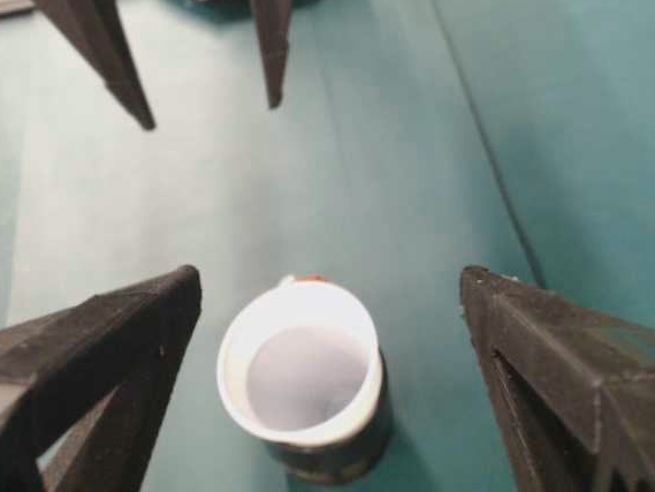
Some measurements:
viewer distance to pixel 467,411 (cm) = 39.3
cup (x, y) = 302,368
